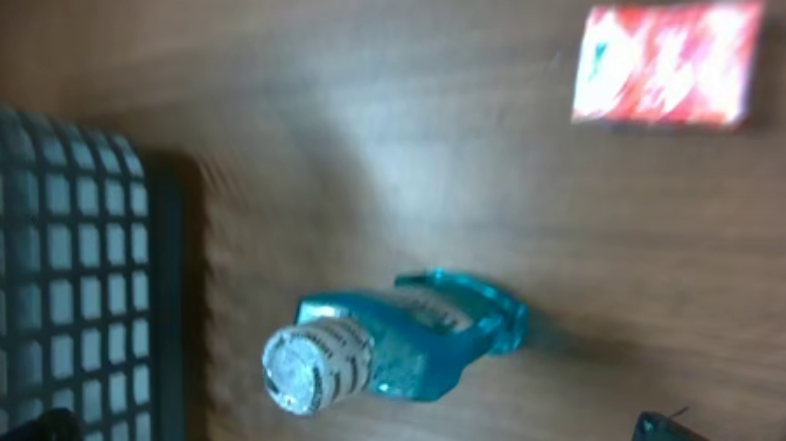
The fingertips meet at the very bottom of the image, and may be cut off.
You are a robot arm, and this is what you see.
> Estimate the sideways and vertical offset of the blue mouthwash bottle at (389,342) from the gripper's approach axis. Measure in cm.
Right by 1.3 cm, down by 6.1 cm.
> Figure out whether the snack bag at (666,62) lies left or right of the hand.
Right.
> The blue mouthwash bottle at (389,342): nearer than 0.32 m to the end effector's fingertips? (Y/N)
Y.
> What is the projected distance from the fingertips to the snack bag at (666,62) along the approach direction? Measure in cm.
20.0 cm.
